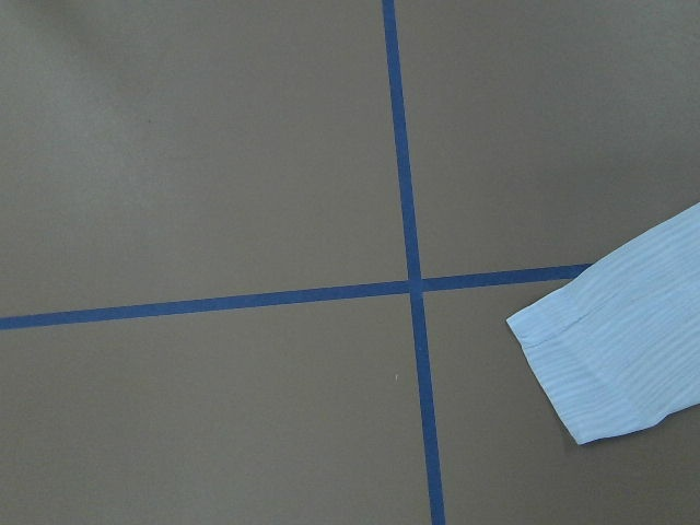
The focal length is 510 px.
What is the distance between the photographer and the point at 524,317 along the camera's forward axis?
14.81 inches

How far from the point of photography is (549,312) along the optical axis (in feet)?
1.229

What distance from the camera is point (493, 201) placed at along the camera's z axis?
1.287ft

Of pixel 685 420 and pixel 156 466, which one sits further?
pixel 156 466

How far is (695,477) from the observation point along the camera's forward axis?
0.352m

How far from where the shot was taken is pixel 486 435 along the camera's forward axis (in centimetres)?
37.0

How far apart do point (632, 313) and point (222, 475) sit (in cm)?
32.6

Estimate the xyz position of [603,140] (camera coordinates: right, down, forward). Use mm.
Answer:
(194, -96, 390)

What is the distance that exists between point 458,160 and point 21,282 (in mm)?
373

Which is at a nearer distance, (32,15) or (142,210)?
(142,210)

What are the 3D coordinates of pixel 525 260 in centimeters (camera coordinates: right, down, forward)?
(13.2, -0.4, 38.4)

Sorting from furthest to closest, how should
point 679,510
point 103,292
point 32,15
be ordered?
point 32,15
point 103,292
point 679,510

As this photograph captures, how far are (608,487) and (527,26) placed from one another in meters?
0.354

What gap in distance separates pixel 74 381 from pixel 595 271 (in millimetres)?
412

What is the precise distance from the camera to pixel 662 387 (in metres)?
0.359

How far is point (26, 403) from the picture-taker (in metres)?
0.408

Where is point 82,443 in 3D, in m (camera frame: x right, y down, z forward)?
(-0.210, 0.140, 0.399)

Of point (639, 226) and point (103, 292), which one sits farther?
point (103, 292)

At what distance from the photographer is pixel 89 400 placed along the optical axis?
0.403m

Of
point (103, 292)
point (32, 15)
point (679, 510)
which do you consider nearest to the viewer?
point (679, 510)

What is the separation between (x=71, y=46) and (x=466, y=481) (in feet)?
1.600

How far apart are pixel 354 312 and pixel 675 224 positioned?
247 mm

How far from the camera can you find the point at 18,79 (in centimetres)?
44.9
